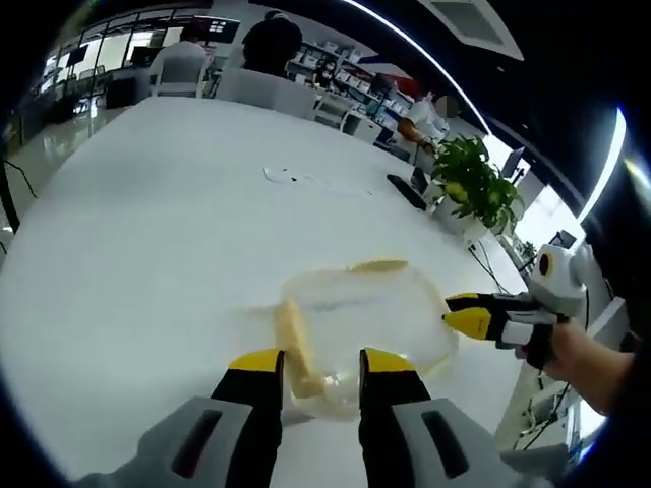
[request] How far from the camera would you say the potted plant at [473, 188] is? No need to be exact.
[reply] 52 centimetres from the camera.
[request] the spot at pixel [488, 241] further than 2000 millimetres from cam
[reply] No.
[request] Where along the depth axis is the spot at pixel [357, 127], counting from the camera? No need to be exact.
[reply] Maybe 283 centimetres.
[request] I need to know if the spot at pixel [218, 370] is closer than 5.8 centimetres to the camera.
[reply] No.
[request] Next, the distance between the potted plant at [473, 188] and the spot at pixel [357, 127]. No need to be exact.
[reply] Estimated: 285 centimetres.
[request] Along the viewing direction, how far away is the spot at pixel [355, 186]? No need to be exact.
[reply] It's roughly 50 centimetres from the lens.
